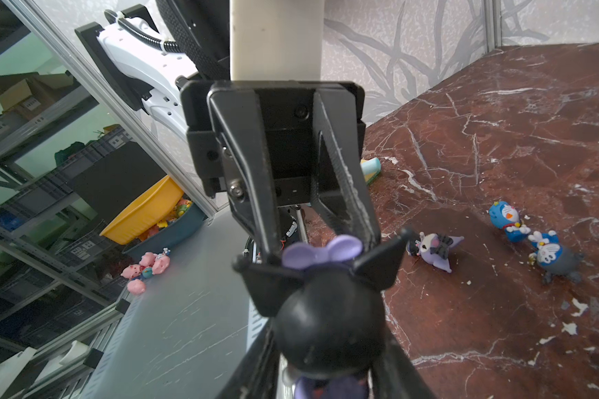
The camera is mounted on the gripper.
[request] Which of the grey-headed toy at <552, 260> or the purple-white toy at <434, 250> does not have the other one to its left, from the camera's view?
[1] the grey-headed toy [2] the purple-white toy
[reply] 2
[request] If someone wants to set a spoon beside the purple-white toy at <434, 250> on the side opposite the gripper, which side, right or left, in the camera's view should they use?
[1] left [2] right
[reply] 2
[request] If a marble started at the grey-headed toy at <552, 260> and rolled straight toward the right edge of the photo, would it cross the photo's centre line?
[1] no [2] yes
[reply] 1
